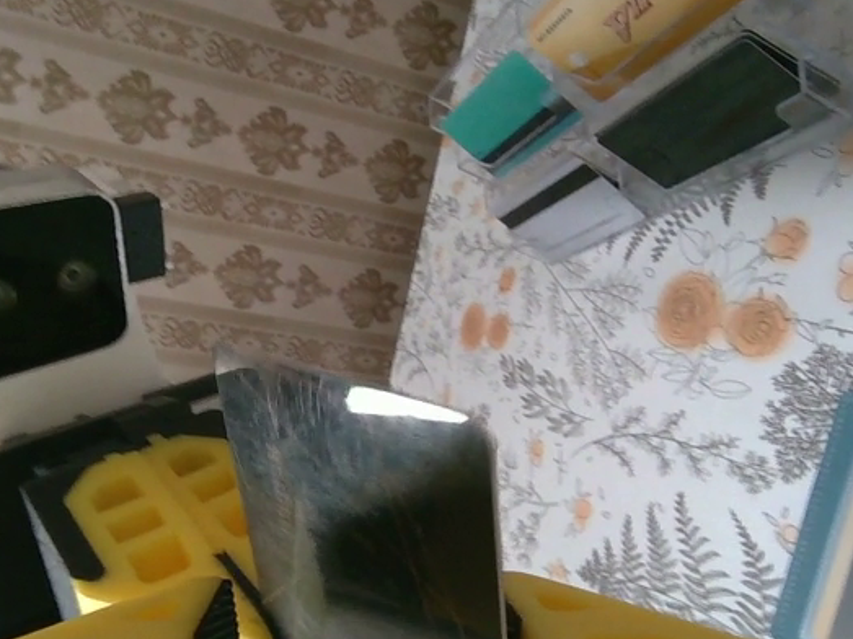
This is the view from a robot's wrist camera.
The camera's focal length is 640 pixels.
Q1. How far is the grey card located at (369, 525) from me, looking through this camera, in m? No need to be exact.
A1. roughly 0.08 m

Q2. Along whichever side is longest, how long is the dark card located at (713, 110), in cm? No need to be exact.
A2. roughly 8 cm

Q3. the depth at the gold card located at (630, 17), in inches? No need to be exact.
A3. roughly 11 in

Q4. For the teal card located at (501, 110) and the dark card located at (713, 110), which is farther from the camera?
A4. the teal card

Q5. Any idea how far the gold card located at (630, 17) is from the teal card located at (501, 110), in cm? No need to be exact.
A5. roughly 10 cm

